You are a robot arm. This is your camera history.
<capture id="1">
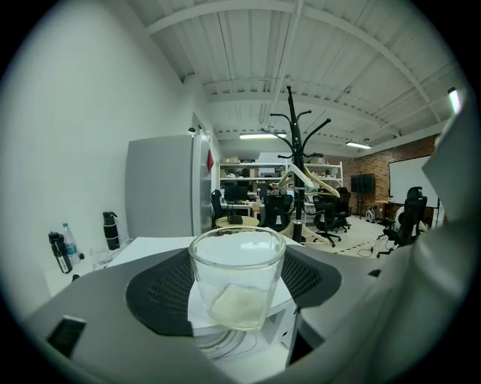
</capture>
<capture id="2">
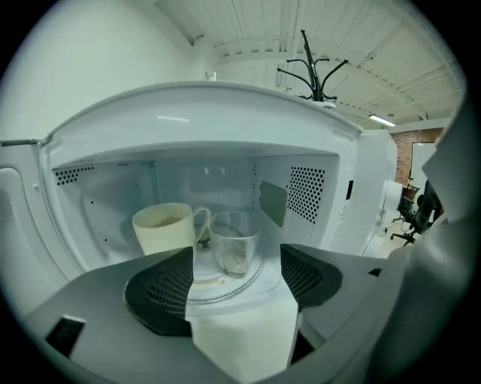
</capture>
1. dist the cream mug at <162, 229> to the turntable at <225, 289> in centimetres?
11
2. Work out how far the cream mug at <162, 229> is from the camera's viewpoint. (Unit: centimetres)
12
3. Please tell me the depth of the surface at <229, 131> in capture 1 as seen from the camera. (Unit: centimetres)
331
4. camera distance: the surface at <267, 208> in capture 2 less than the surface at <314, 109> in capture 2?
nope
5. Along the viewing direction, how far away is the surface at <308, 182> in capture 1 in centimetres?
38
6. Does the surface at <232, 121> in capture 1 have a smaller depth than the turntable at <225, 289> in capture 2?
nope
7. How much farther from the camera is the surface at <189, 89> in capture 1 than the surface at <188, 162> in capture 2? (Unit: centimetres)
89
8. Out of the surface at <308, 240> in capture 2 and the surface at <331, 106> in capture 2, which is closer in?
surface at <308, 240> in capture 2
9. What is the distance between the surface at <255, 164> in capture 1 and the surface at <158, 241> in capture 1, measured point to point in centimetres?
311
